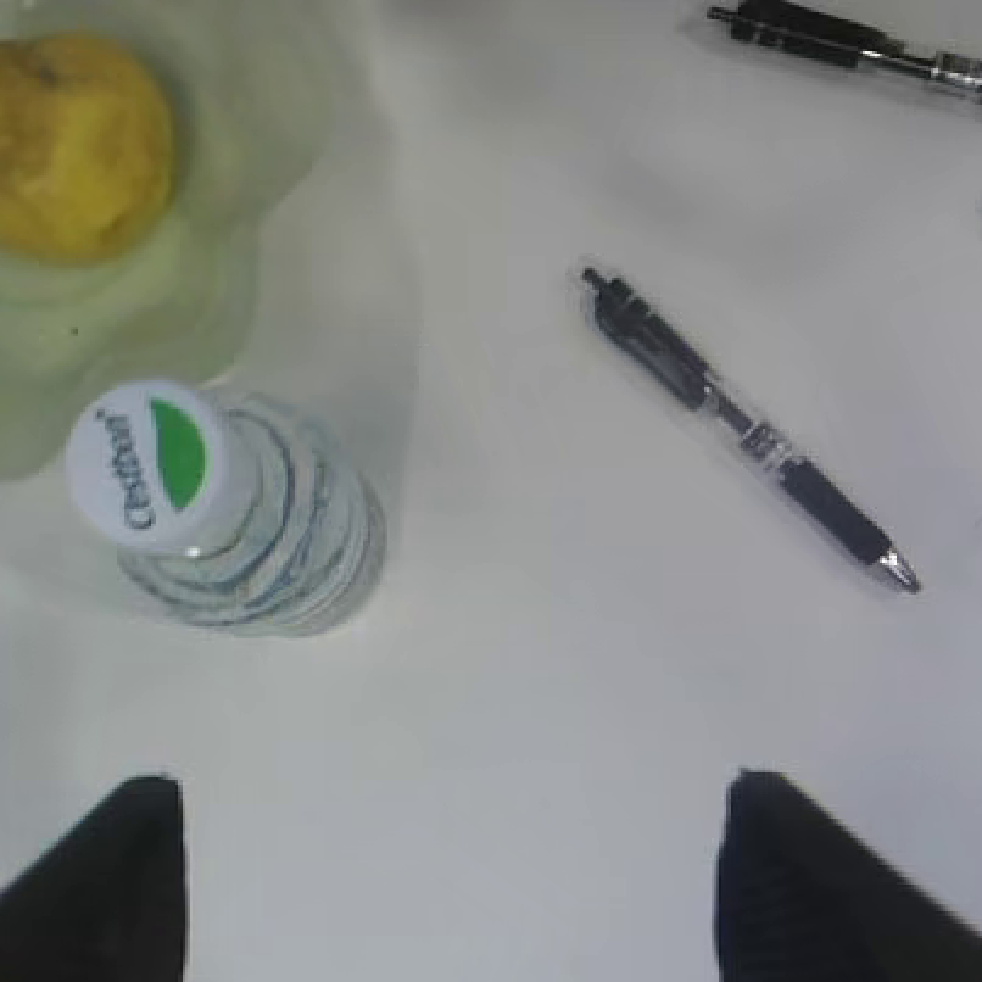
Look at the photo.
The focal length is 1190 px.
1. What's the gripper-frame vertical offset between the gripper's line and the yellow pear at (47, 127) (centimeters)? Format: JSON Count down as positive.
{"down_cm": -6}
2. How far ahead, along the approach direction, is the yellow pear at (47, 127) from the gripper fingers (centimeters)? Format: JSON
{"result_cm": 27}
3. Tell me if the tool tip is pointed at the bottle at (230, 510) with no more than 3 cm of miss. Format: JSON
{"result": false}
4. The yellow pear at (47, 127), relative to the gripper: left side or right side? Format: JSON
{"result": "left"}
